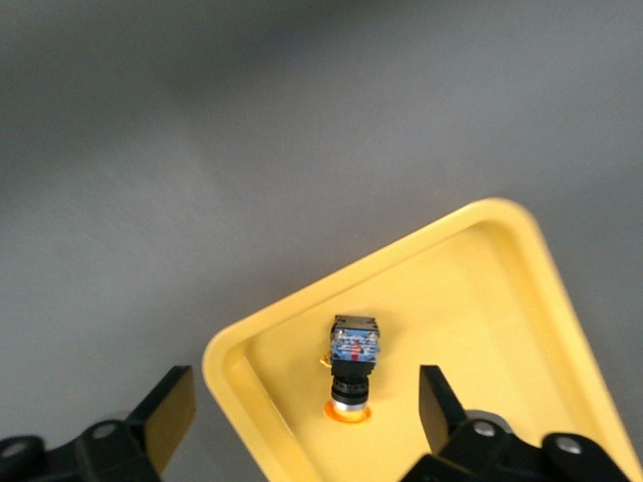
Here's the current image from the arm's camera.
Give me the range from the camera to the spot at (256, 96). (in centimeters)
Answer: 28.3
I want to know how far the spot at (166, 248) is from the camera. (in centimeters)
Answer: 30.3
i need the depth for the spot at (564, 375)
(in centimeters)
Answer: 31.2
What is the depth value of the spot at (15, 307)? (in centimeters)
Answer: 31.3
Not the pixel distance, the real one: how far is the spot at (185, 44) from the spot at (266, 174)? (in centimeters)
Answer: 10.8
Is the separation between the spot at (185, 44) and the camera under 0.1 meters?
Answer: No.
